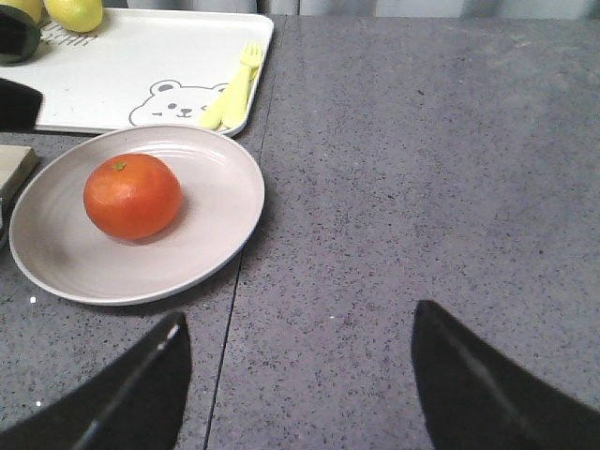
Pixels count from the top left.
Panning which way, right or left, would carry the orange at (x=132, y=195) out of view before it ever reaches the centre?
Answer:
Right.
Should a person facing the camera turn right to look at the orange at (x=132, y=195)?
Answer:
Yes.
